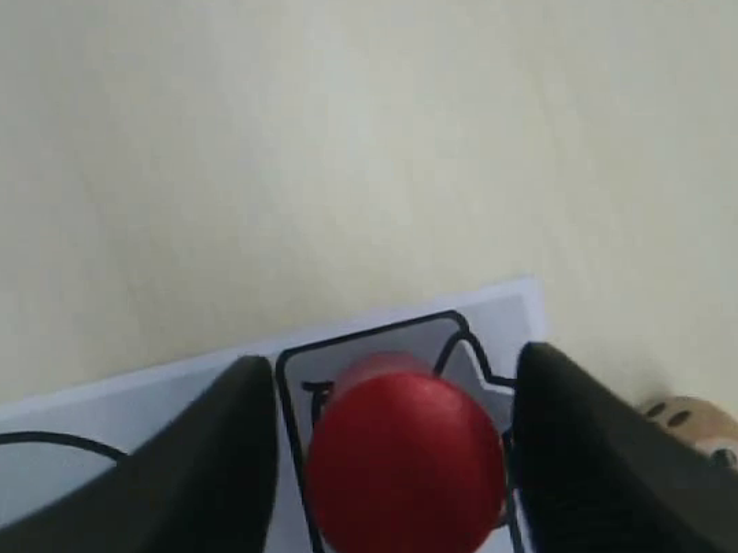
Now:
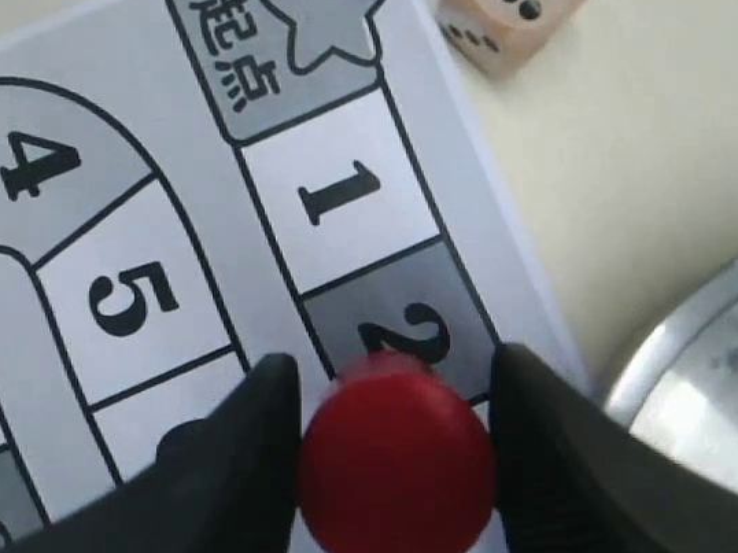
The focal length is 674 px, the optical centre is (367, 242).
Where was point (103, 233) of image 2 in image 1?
out of view
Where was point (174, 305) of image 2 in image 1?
out of view
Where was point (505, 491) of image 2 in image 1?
on the gripper
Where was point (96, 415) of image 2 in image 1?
out of view
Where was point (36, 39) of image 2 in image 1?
[118, 396]
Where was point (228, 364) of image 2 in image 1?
out of view
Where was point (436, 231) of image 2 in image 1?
out of view
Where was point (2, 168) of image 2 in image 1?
hidden
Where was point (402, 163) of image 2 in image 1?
out of view
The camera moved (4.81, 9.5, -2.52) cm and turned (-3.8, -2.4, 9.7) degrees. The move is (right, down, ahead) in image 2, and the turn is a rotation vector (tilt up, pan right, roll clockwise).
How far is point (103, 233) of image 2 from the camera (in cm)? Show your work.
In image 1: out of view, so can't triangulate
Depth ≈ 19.6 cm
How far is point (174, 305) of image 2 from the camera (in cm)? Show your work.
In image 1: out of view, so can't triangulate
Depth ≈ 19.4 cm
